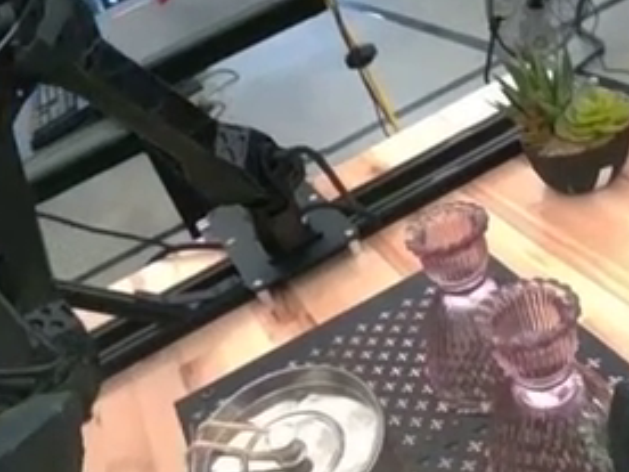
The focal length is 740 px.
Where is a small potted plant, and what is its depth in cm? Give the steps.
Position in the image: (575, 115)
Endpoints: (505, 80), (623, 166)
Apparent span = √((623 − 505)² + (166 − 80)²) = 146 px
Real span ≈ 13.7 cm
Distance from the camera = focal length × real span ÷ apparent span = 740 × 13.7 ÷ 146 = 69.4 cm
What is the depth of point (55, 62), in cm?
50.7
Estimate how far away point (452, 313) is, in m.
0.358
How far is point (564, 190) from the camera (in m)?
0.708
